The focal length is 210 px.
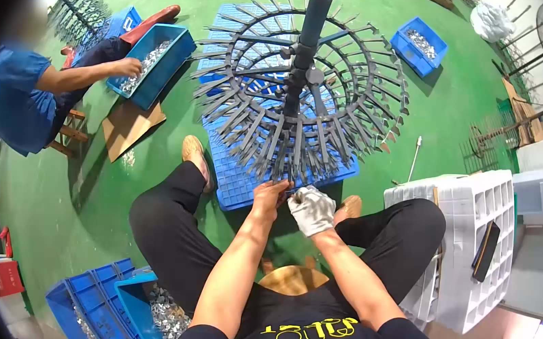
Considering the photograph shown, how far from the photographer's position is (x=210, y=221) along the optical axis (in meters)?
0.759

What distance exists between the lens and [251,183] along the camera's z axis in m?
0.640

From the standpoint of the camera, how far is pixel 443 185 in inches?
17.38

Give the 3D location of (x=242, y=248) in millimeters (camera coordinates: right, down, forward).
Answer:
(-56, 148, 373)

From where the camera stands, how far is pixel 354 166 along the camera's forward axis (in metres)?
0.641

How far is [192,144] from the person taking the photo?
0.777 metres

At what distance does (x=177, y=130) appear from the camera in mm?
837

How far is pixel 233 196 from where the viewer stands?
24.91 inches

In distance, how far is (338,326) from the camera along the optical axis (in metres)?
0.214

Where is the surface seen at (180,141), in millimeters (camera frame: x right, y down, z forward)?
(-379, -119, 810)

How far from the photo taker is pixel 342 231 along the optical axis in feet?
1.945

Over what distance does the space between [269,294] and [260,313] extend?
0.064m

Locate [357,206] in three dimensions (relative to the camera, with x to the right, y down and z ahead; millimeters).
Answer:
(327, 140, 746)
